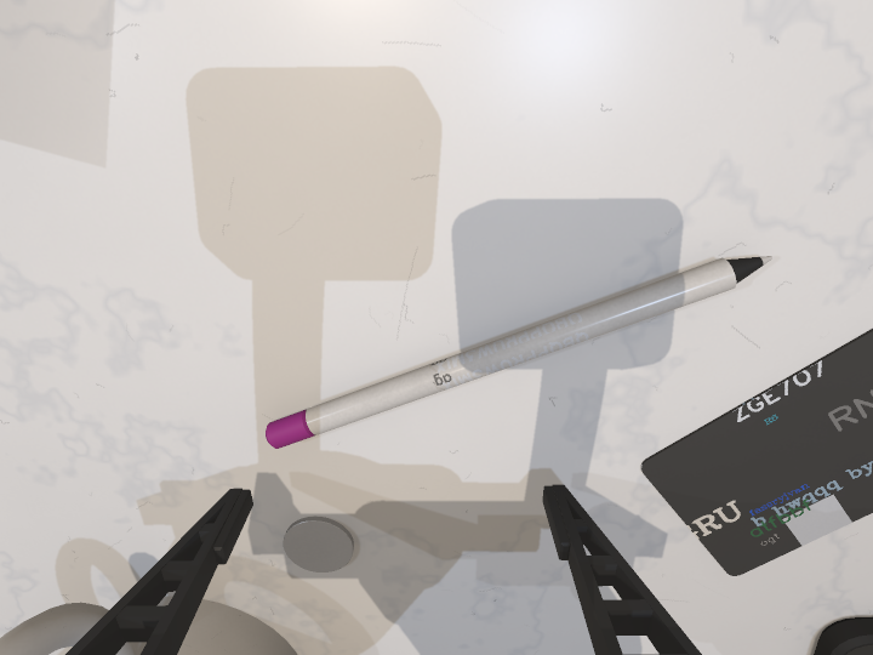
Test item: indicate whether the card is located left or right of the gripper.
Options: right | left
right
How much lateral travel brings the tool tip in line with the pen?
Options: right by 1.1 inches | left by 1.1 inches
right by 1.1 inches
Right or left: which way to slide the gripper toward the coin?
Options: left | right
left
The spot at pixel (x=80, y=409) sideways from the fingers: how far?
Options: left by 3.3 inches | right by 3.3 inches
left by 3.3 inches
